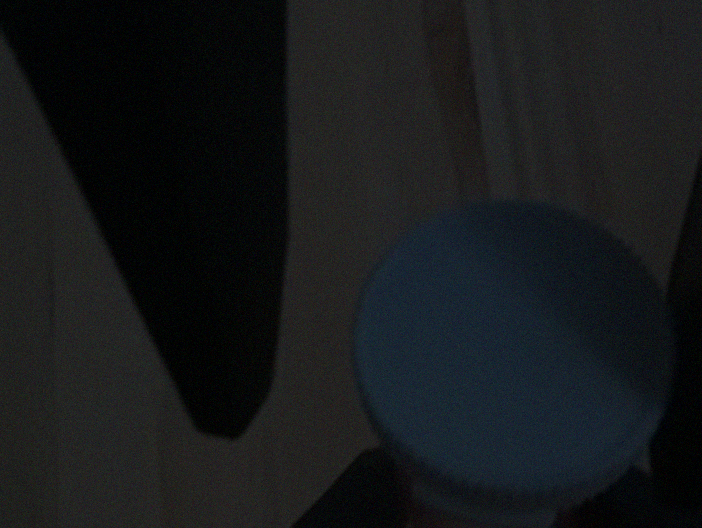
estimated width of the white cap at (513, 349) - 27 millimeters
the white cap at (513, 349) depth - 69 millimeters
